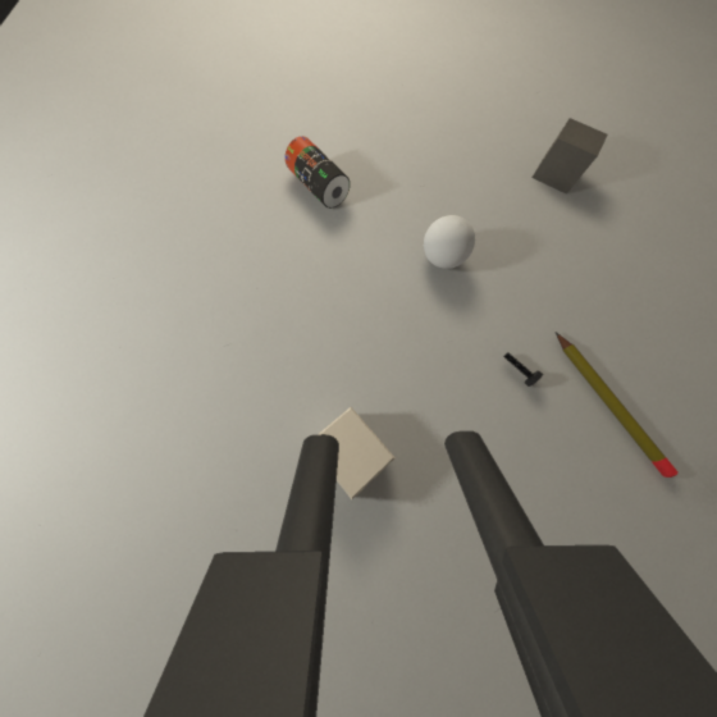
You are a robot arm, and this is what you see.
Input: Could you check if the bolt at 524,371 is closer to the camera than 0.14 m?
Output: No
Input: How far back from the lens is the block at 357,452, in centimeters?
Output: The camera is 18.1 cm from the block at 357,452.
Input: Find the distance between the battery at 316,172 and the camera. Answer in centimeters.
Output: It's about 26.4 cm away.
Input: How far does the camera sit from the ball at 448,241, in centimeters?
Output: It's 23.6 cm away.
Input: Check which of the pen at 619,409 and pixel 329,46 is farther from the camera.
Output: That would be pixel 329,46.
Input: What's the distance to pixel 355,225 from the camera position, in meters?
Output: I'd say 0.283 m.
